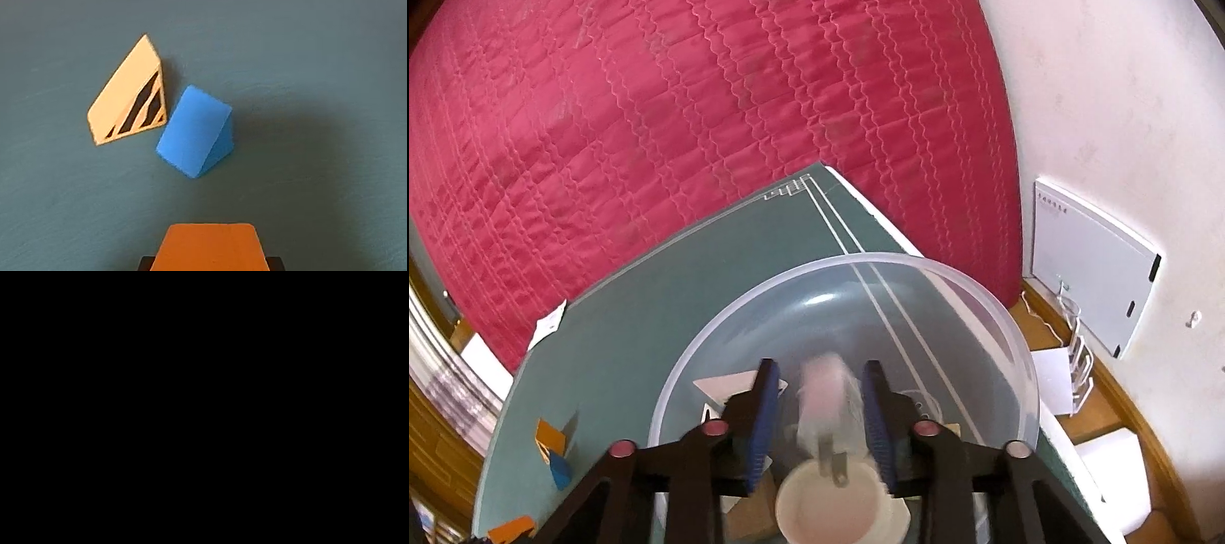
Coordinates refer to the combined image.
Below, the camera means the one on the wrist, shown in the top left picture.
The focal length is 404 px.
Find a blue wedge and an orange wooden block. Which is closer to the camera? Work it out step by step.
Blue wedge: at (196, 132), depth ≈ 18.9 cm
Orange wooden block: at (208, 269), depth ≈ 10.3 cm
Compare the depths: 10.3 < 18.9
Closer to the camera: orange wooden block
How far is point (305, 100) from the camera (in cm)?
23.0
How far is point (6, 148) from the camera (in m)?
0.211
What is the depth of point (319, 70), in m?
0.249
